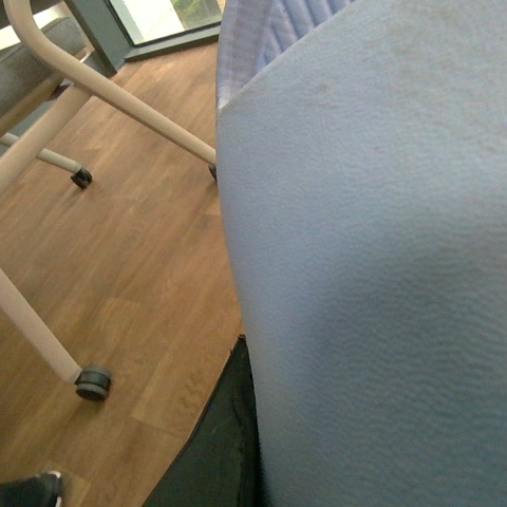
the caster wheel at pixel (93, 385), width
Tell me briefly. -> The span of the caster wheel at pixel (93, 385) from edge to edge is 5.7 cm.
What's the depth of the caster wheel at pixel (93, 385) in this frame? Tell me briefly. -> The camera is separated from the caster wheel at pixel (93, 385) by 70.1 cm.
